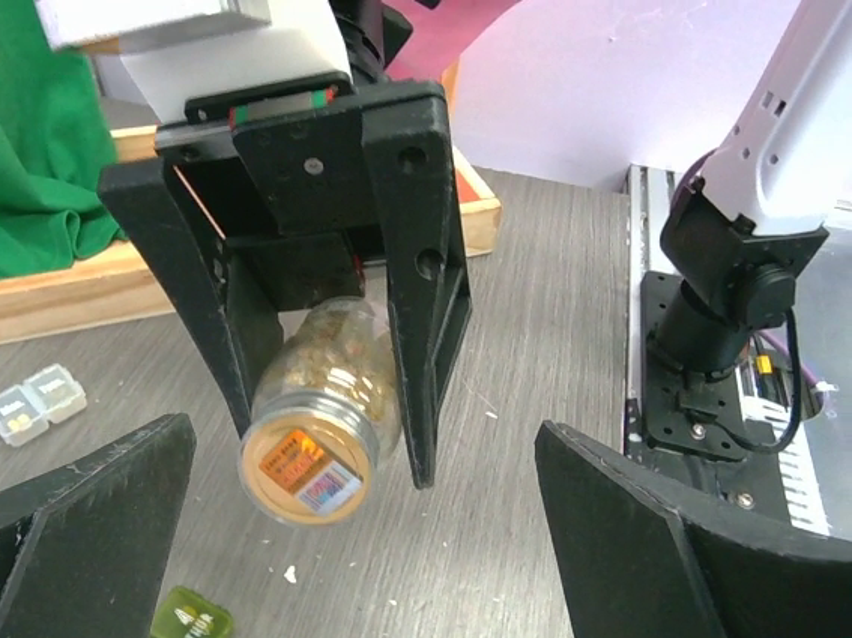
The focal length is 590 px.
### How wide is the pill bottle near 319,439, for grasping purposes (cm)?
around 4.8 centimetres

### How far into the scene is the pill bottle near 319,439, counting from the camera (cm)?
around 16.0 centimetres

